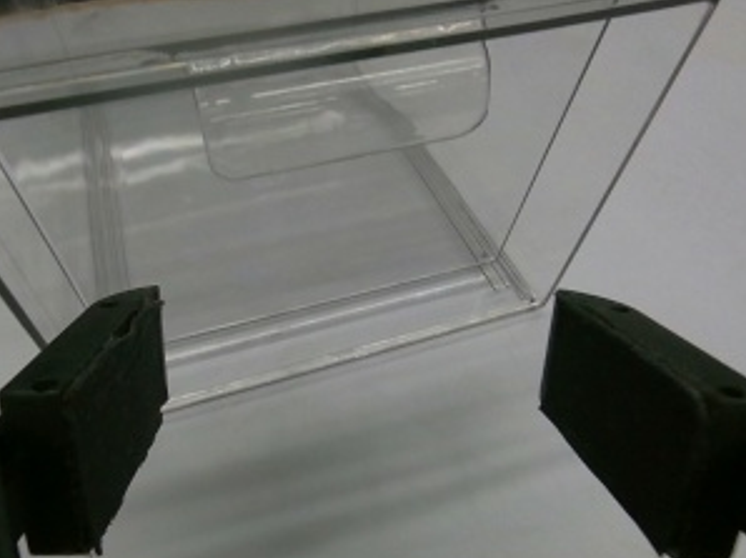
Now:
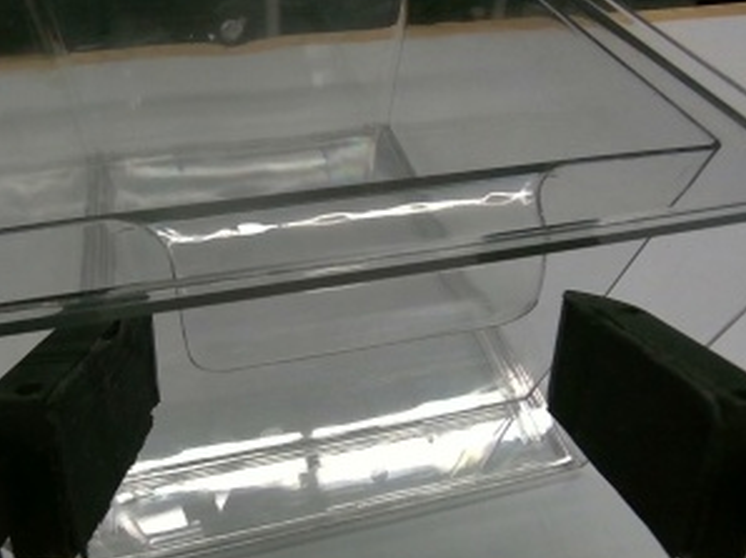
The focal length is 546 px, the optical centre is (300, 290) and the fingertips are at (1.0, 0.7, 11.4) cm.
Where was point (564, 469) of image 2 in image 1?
[529, 310]
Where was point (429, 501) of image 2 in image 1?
[411, 343]
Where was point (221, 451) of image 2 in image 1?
[230, 321]
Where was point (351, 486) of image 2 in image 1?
[344, 337]
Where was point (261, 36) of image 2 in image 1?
out of view
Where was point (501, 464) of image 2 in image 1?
[473, 311]
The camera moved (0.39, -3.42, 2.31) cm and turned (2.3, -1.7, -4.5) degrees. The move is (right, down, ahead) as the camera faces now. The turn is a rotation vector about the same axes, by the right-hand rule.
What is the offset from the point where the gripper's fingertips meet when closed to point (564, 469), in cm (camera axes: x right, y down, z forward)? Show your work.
In image 1: (529, 310)
Lens distortion: small
Without the rotation = (529, 310) rotated by (-2.3, 1.7, 4.5) degrees = (546, 351)
Disparity in y = 351 - 469 = -118 px
Pixels from centre = 351 - 290 = 61 px
Depth = (focal length * move down - pixels from centre * move ahead) / disparity = (546 * (-3.42) - 61 * 2.31) / (-118) = (-1867.32 - 140.91) / (-118) = -2008.23 / (-118) = 17.0 cm
Right of the camera = (x - centre x) * depth / focal length = (564 - 300) * 17.0 / 546 = 8.2 cm
Down from the camera = (y - centre y) * depth / focal length = (469 - 290) * 17.0 / 546 = 5.6 cm
Offset = (right, down, depth) - fingertips = (8.2, 5.6, 17.0) - (1.0, 0.7, 11.4) = (7.2, 4.9, 5.6) cm
Would the fingertips close on that exact spot? no
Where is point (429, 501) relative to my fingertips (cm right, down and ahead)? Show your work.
In image 1: (411, 343)
Lens distortion: small
Without the rotation = (411, 343) rotated by (-2.3, 1.7, 4.5) degrees = (423, 375)
Disparity in y = 375 - 501 = -126 px
Pixels from centre = 375 - 290 = 85 px
Depth = (focal length * move down - pixels from centre * move ahead) / disparity = (546 * (-3.42) - 85 * 2.31) / (-126) = (-1867.32 - 196.35) / (-126) = -2063.67 / (-126) = 16.4 cm
Right of the camera = (x - centre x) * depth / focal length = (429 - 300) * 16.4 / 546 = 3.9 cm
Down from the camera = (y - centre y) * depth / focal length = (501 - 290) * 16.4 / 546 = 6.3 cm
Offset = (right, down, depth) - fingertips = (3.9, 6.3, 16.4) - (1.0, 0.7, 11.4) = (2.9, 5.6, 5.0) cm
Would the fingertips close on that exact spot? no
